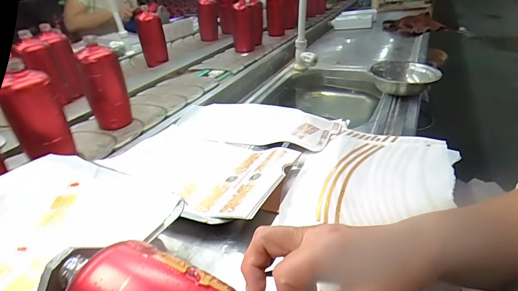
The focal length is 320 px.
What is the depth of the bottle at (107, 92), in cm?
67.7
